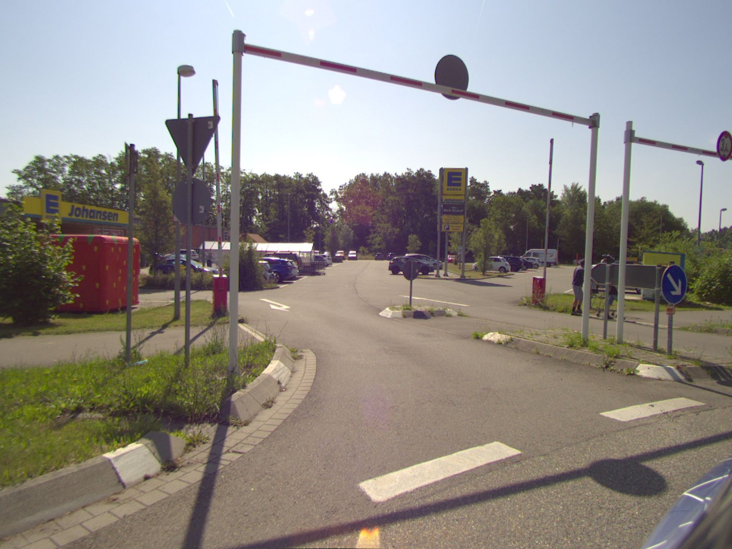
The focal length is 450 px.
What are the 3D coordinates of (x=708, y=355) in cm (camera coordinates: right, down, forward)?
(539, 122, 761)

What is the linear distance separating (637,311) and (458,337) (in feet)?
34.0

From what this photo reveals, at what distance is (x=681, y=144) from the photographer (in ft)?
29.7

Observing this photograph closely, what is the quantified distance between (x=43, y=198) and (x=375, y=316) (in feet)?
86.1

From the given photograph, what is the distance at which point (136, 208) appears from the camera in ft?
19.2

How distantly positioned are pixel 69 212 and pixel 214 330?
2770 cm

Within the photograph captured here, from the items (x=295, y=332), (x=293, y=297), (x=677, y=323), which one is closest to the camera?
(x=295, y=332)

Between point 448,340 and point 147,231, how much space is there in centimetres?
2023

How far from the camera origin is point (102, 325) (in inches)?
367

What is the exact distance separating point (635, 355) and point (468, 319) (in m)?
5.67

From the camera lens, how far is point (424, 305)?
15.7m

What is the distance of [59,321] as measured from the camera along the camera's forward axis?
10166mm

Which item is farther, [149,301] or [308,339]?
[149,301]

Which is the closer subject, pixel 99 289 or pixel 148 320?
pixel 148 320

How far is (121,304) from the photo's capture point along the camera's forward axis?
13.5 metres

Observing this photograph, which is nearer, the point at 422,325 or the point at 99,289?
the point at 422,325

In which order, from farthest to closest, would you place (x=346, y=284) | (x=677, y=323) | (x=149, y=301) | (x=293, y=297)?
(x=346, y=284) → (x=293, y=297) → (x=149, y=301) → (x=677, y=323)

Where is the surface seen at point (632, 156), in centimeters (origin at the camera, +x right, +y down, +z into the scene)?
(447, -191, 798)

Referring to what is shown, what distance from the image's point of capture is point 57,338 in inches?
312

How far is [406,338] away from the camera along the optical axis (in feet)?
29.5

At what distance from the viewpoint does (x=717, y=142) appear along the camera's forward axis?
9.66m

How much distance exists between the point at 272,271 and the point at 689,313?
20.3m

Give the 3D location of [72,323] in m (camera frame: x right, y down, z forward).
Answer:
(-6.66, 1.08, 9.87)
